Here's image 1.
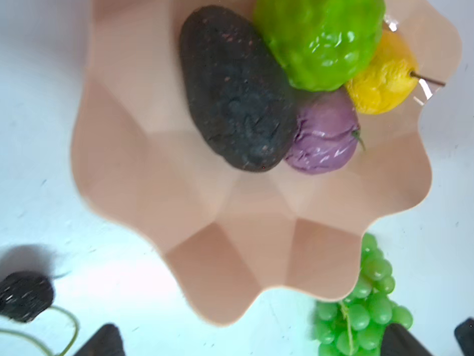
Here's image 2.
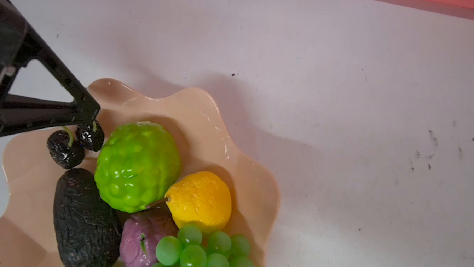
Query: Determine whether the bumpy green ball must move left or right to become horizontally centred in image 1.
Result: left
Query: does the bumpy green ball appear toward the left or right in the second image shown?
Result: left
